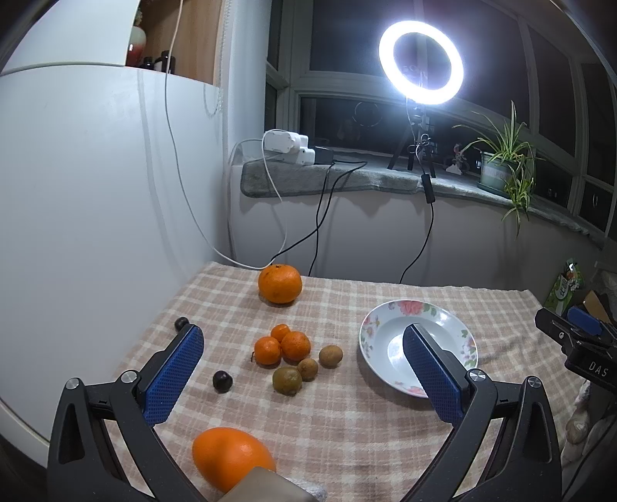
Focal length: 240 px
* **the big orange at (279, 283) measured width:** 7.3cm
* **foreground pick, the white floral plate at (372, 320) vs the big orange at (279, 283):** the white floral plate
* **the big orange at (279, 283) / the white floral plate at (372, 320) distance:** 15.4cm
